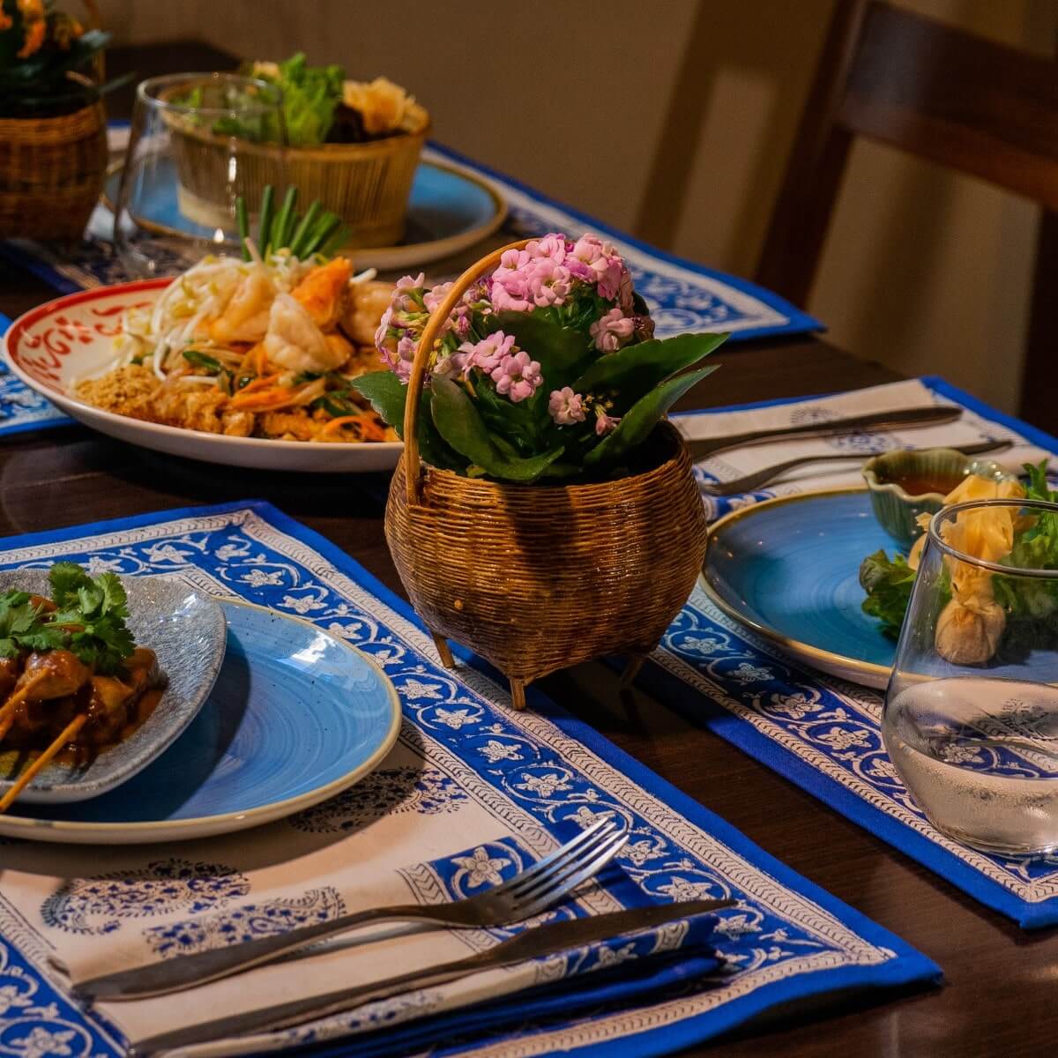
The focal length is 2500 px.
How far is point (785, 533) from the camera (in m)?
1.120
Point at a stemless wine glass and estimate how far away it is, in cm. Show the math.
Location: (195, 168)
Opposite edges: (136, 274), (245, 78)
Span in pixels = sqrt((245 - 136)^2 + (274 - 78)^2) = 224 px
True span ≈ 12.7 cm
Depth = focal length * true span / span in pixels = 2500 * 12.7 / 224 = 141.7 cm
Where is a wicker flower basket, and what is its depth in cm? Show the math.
Location: (541, 550)
Opposite edges: (390, 499), (688, 594)
Span in pixels = sqrt((688 - 390)^2 + (594 - 499)^2) = 313 px
True span ≈ 12.1 cm
Depth = focal length * true span / span in pixels = 2500 * 12.1 / 313 = 96.6 cm
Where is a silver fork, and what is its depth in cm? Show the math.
Location: (438, 916)
Opposite edges: (78, 996), (620, 848)
Span in pixels = sqrt((620 - 78)^2 + (996 - 848)^2) = 562 px
True span ≈ 19.2 cm
Depth = focal length * true span / span in pixels = 2500 * 19.2 / 562 = 85.4 cm
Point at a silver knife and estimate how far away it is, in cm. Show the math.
Location: (829, 428)
Opposite edges: (689, 446), (962, 411)
Span in pixels = sqrt((962 - 689)^2 + (446 - 411)^2) = 275 px
True span ≈ 14.2 cm
Depth = focal length * true span / span in pixels = 2500 * 14.2 / 275 = 129.1 cm
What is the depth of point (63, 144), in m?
1.425
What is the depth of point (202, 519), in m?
1.125
